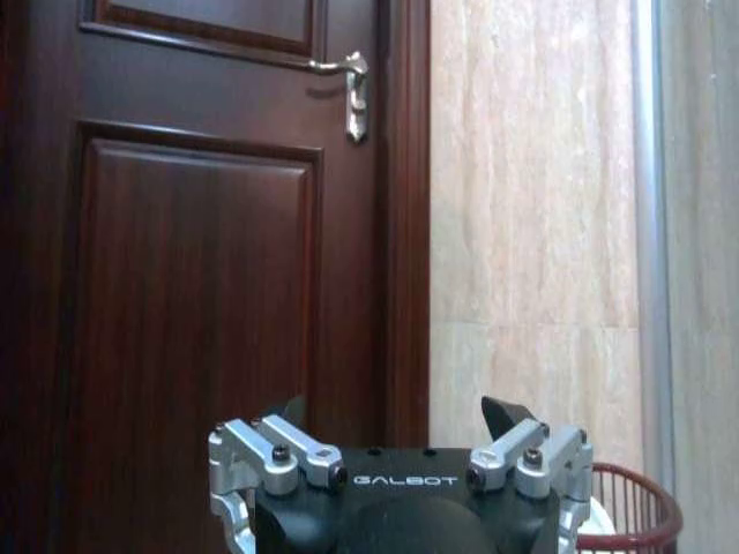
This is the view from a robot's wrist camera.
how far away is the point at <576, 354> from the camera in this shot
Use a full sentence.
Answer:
The depth of the point at <576, 354> is 76 centimetres.
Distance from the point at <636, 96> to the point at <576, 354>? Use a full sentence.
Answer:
The real-world distance between the point at <576, 354> and the point at <636, 96> is approximately 47 centimetres.
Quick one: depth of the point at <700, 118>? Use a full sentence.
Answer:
The estimated depth of the point at <700, 118> from the camera is 88 centimetres.
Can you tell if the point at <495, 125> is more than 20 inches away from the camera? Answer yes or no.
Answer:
Yes.
